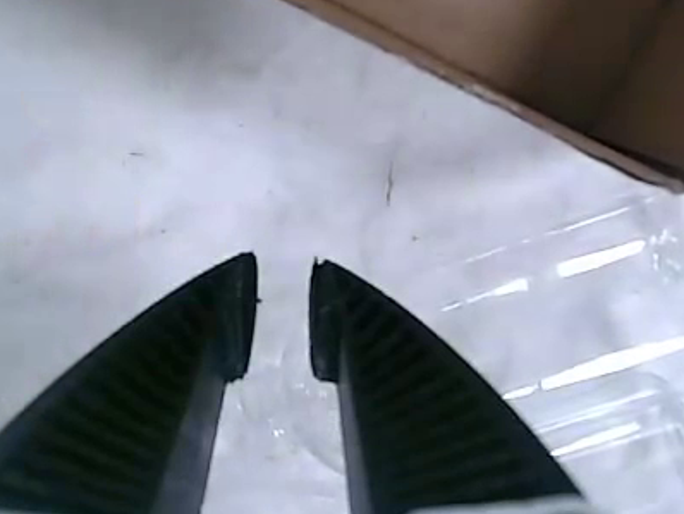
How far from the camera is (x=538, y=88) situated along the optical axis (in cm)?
17.8

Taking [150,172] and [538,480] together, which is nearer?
[538,480]

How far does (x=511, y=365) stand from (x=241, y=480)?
0.241 ft

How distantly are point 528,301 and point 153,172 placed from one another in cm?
9.5

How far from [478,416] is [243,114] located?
100 mm

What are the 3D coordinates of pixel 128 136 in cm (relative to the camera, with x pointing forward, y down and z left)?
(17.7, -2.8, 5.0)

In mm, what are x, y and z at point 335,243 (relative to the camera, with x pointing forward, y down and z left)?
(185, -3, 1)

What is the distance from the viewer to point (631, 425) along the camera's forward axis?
0.198 meters

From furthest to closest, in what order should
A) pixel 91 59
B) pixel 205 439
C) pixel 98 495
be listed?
pixel 91 59 > pixel 205 439 > pixel 98 495

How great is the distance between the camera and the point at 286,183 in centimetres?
18.1

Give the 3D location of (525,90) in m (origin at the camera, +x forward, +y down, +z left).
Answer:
(0.178, -0.039, -0.042)

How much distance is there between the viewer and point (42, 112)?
17.4cm

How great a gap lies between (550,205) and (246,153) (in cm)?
7.2

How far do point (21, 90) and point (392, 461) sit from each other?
0.417 ft

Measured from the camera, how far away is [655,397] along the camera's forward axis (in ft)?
0.643

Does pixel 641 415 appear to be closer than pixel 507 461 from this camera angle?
No

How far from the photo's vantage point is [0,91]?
0.566 feet

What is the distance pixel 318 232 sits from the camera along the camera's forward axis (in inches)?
7.26

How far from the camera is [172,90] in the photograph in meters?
0.175

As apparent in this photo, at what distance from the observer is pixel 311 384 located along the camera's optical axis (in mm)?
194

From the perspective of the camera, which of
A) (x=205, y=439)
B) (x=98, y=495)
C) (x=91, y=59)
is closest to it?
(x=98, y=495)

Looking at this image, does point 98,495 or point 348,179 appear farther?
point 348,179
